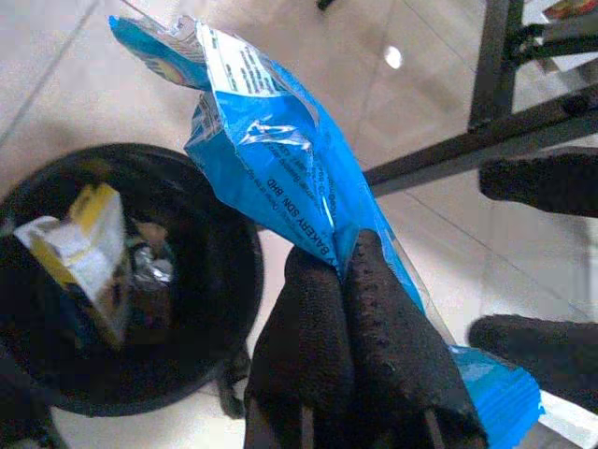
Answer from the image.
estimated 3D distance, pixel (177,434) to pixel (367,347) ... 61.7 cm
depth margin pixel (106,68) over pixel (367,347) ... 54.6 cm
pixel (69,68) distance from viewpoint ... 57.9 cm
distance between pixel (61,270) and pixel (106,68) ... 37.8 cm
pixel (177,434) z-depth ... 56.6 cm
